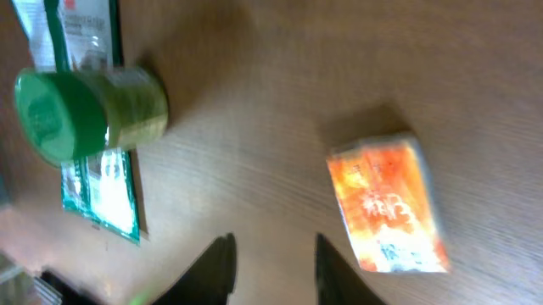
If a divider were set up midway between the green cap at 57,104 and the package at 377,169, which compartment would the green cap at 57,104 end up in, from the camera's view: right or left?
A. left
B. right
=> A.
In image pixel coordinates, with x growing rightward, does the green cap at 57,104 have a smaller x value than the package?
A. no
B. yes
=> B.
Suppose the left side of the image were blacked out. Would the green-lidded jar be hidden?
A. yes
B. no
=> A.
Suppose a hand presses on the camera-view right side of the green-lidded jar and shoves it sideways; will the green-lidded jar go away from the gripper or toward the gripper?
A. toward the gripper
B. away from the gripper
=> B.
